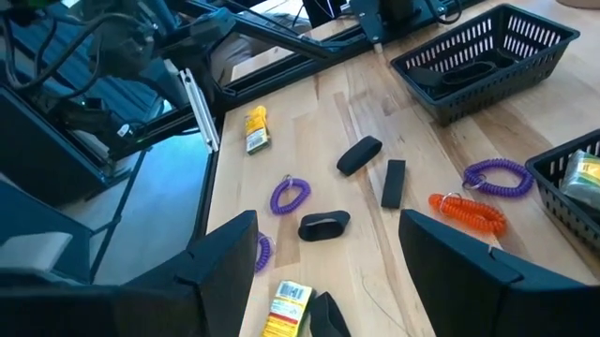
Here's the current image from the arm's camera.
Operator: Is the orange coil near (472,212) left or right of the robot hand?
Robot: right
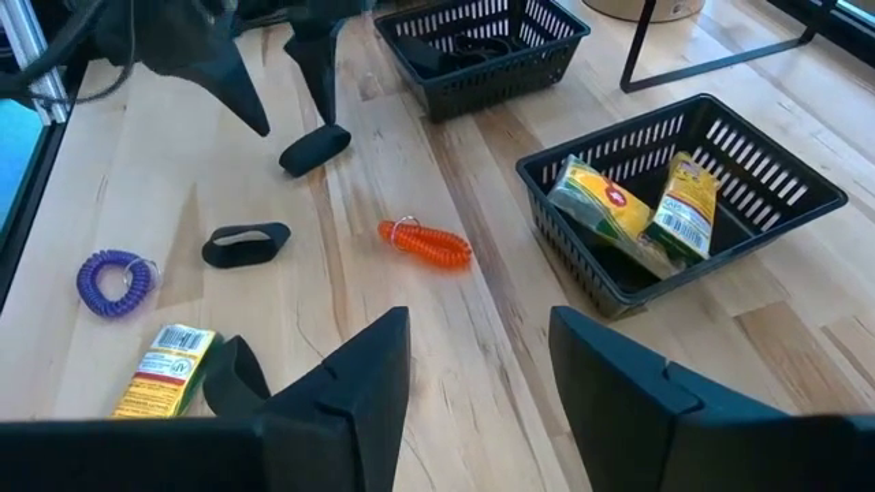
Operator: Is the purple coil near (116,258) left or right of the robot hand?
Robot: left
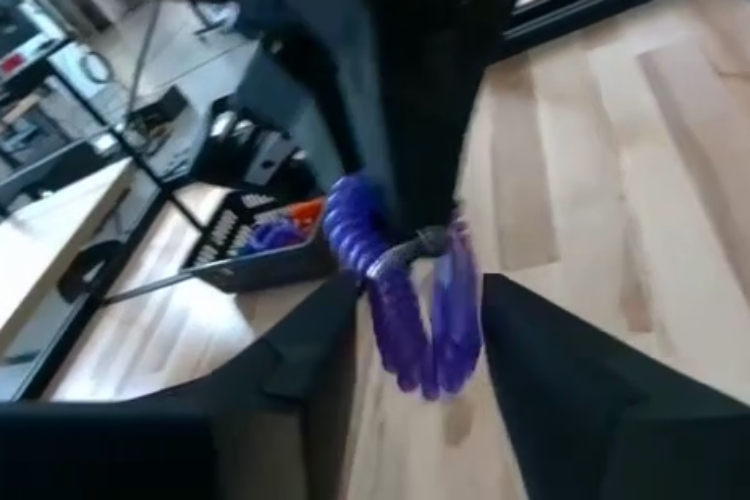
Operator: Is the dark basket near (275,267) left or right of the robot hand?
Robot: left
